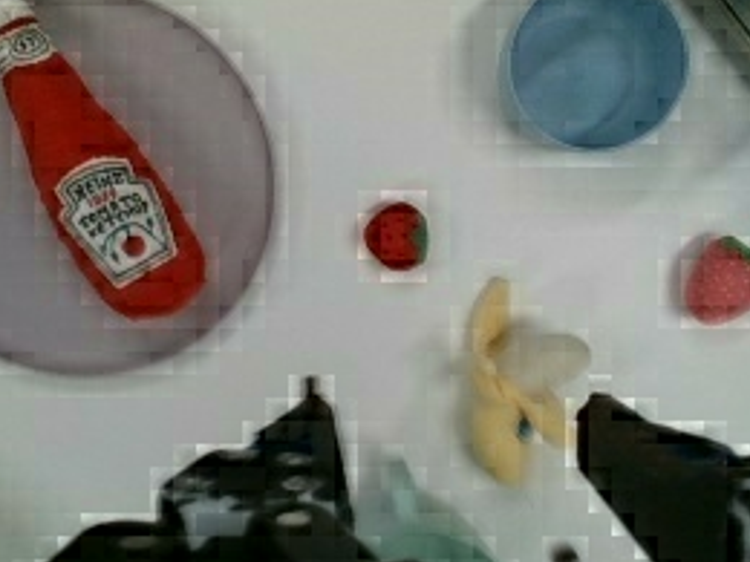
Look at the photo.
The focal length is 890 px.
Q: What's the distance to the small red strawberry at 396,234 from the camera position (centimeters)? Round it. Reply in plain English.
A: Looking through the camera, the small red strawberry at 396,234 is about 59 cm away.
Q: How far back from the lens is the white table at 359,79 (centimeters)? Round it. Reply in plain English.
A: The estimated depth of the white table at 359,79 from the camera is 60 cm.
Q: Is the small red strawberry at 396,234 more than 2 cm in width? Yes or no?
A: yes
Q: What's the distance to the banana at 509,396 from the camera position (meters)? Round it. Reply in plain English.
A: Seen from the camera, the banana at 509,396 lies at a depth of 0.58 m.
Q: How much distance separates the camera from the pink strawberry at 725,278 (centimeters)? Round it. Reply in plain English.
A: The distance between the lens and the pink strawberry at 725,278 is 58 cm.
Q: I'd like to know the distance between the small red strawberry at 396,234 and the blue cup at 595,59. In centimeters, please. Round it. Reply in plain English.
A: The segment joining the small red strawberry at 396,234 and the blue cup at 595,59 has a length of 18 cm.
